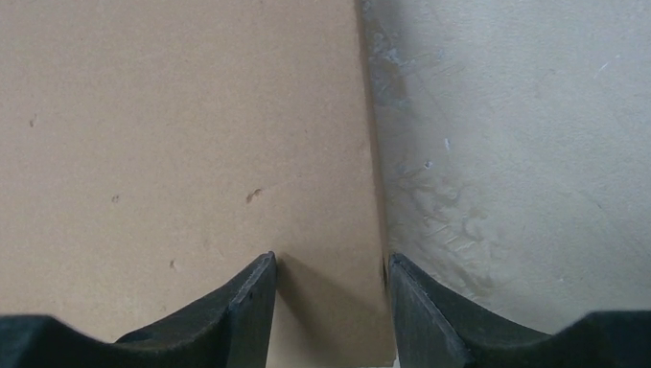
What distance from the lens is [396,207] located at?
0.206m

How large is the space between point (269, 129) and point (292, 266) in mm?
50

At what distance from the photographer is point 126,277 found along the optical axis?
6.42 inches

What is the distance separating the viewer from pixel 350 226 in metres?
0.146

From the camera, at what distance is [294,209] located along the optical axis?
0.150 metres

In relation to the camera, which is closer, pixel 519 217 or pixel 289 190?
pixel 289 190

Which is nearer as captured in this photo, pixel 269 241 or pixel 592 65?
pixel 269 241

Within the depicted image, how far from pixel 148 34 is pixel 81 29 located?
0.098ft

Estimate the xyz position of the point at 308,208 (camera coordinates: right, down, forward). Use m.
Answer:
(-0.006, 0.009, 0.149)

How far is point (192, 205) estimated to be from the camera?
158 mm

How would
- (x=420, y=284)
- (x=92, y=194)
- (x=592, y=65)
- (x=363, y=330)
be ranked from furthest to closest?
(x=592, y=65), (x=92, y=194), (x=363, y=330), (x=420, y=284)

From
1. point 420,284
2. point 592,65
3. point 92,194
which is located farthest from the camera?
point 592,65

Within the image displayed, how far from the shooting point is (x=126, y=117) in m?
0.163

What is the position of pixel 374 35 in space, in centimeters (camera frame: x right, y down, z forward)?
(2.5, -7.5, 20.8)

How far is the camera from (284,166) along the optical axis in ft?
0.497

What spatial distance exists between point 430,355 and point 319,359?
0.071 metres

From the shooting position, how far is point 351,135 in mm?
146

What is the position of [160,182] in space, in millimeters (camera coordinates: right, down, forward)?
(-63, -1, 161)

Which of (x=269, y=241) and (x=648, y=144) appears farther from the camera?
(x=648, y=144)

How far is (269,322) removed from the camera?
134 mm

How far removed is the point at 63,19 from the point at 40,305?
0.379 ft

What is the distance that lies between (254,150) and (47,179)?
88 mm

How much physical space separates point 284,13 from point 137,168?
0.081m
